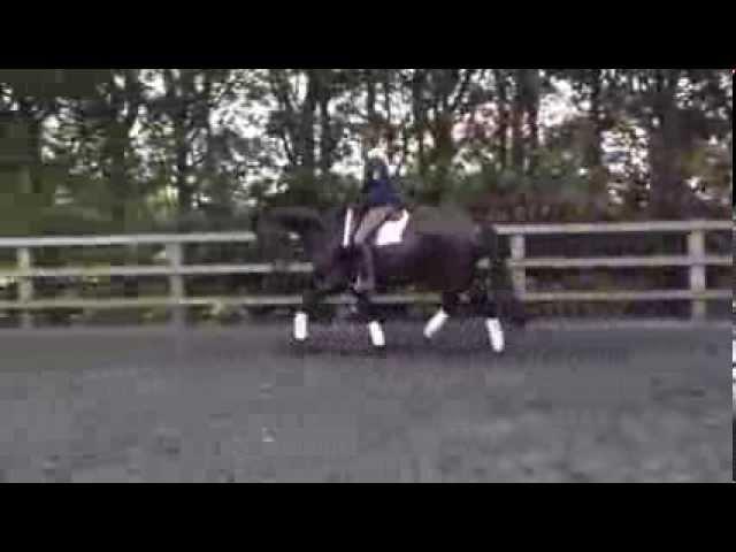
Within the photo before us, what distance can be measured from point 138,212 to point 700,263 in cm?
711

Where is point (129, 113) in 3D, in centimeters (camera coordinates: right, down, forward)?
(-320, -218, 1075)

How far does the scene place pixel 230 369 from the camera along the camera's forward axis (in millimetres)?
7324

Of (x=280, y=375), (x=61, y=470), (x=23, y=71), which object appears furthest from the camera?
(x=23, y=71)

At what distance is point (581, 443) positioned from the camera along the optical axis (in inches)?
195

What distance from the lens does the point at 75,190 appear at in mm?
10906

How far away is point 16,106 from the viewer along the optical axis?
1070 cm

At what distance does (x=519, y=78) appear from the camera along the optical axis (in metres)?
9.85

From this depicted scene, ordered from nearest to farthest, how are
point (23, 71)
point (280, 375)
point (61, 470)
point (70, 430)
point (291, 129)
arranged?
point (61, 470) < point (70, 430) < point (280, 375) < point (23, 71) < point (291, 129)

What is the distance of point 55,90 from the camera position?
33.8 feet

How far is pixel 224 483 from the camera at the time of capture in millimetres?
4348

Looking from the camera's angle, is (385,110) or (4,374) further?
(385,110)

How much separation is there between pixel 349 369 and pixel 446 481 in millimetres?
2812

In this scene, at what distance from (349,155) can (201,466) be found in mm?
6535

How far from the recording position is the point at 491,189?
998 cm

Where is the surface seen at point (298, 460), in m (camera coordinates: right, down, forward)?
(-0.41, 1.09, 4.71)

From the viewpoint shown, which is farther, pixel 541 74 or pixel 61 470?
pixel 541 74

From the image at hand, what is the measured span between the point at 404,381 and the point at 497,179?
4.21 m

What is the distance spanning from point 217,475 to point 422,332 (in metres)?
4.57

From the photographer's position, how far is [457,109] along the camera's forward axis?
34.0 ft

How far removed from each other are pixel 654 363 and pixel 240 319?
506 cm

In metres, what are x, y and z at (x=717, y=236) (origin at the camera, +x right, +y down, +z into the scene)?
(4.03, -0.46, 9.26)

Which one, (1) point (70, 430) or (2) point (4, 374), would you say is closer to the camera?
(1) point (70, 430)
